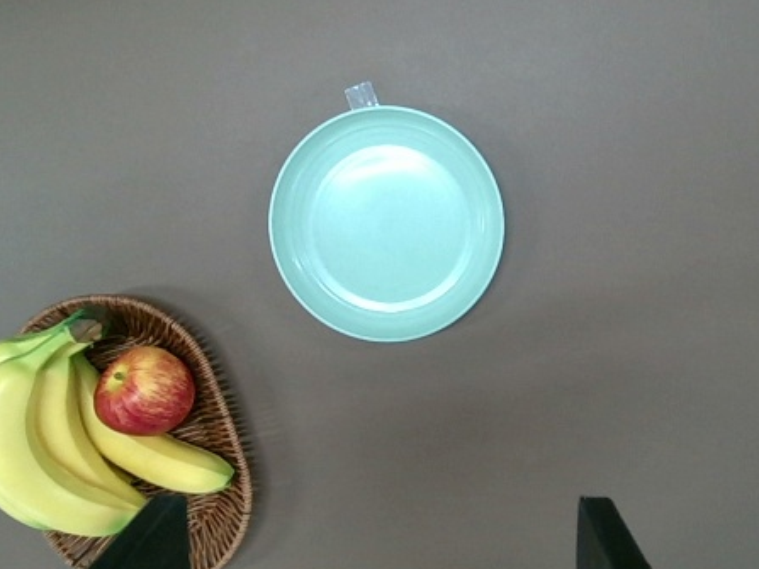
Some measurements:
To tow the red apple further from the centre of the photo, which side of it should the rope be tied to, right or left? left
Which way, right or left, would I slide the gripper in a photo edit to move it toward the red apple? left
